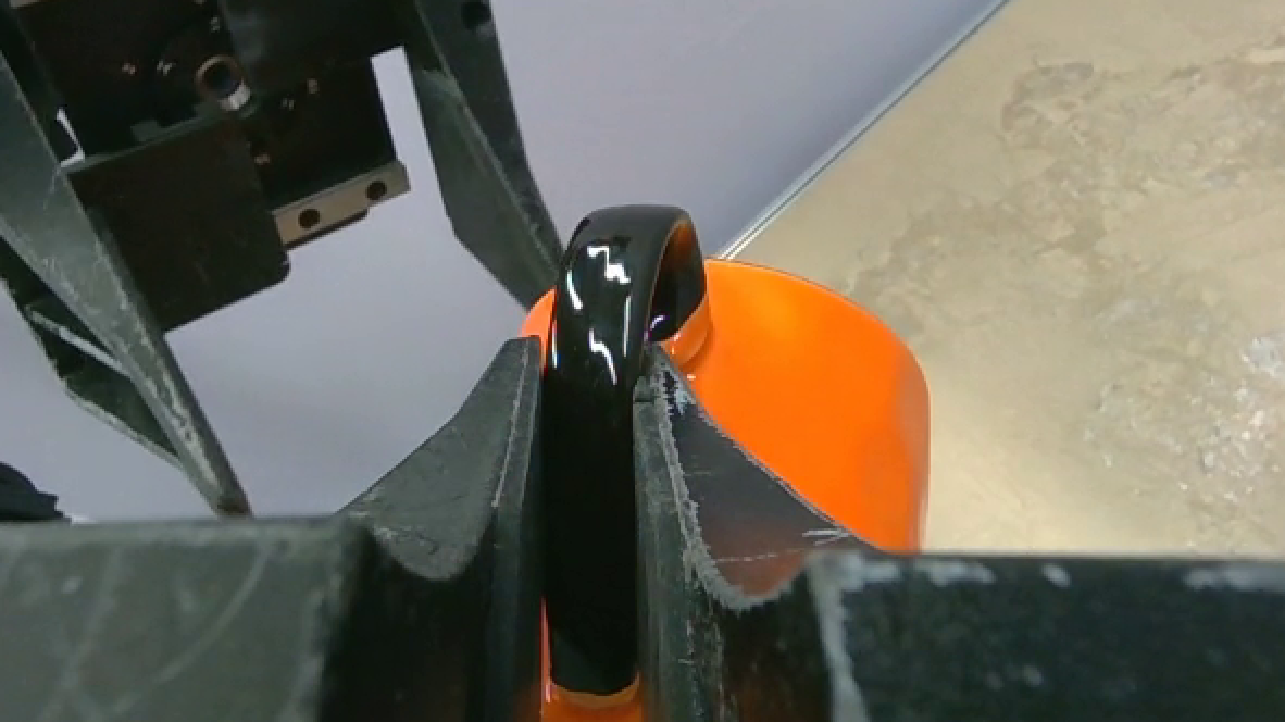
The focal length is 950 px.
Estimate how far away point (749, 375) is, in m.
0.157
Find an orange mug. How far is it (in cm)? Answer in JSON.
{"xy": [803, 375], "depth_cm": 16.1}
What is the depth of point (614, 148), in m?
0.766
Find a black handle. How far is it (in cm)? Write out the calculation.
Position in the image: (631, 275)
Opposite edges: (558, 684), (646, 205)
Apparent size = sqrt((646 - 558)^2 + (684 - 205)^2) = 487 px
Actual size ≈ 6.6 cm
Distance from the camera = focal length * actual size / apparent size = 950 * 6.6 / 487 = 12.9 cm
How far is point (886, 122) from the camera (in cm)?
76.9
